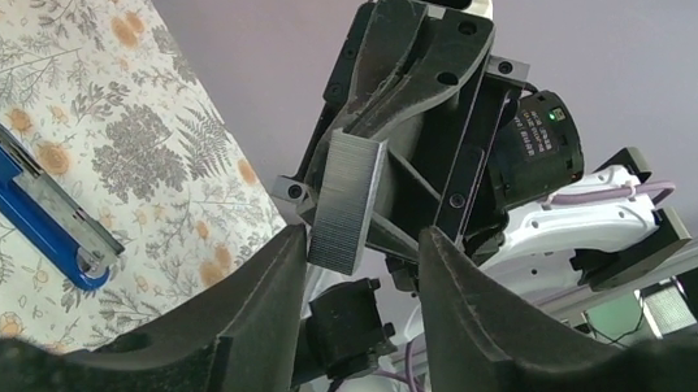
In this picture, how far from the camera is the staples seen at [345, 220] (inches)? 5.6 in
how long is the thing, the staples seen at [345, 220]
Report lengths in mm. 35 mm
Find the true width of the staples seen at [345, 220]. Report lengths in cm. 1.4 cm
